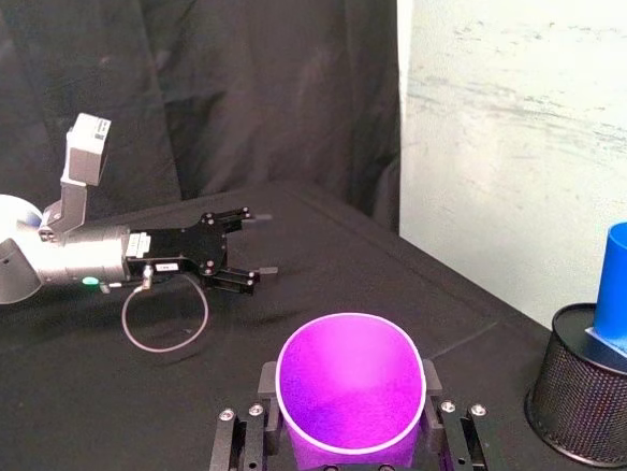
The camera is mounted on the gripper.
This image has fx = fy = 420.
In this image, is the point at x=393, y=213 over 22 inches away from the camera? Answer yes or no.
yes
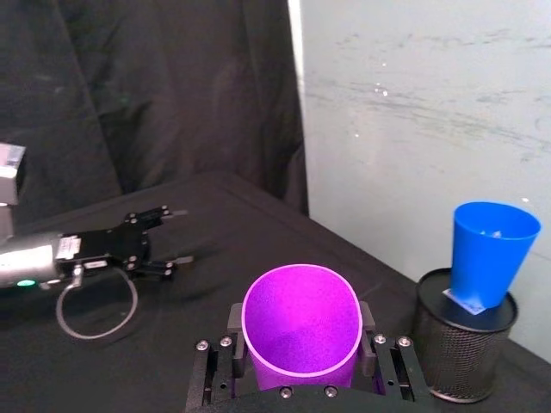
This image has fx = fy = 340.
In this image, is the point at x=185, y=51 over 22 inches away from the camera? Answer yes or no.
yes
